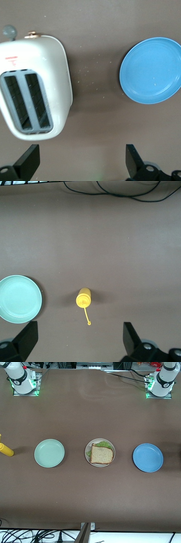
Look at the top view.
In the photo, the toaster near (29, 86) is found to the left of the gripper.
The gripper's remaining advance to be level with the toaster near (29, 86) is 14 centimetres.
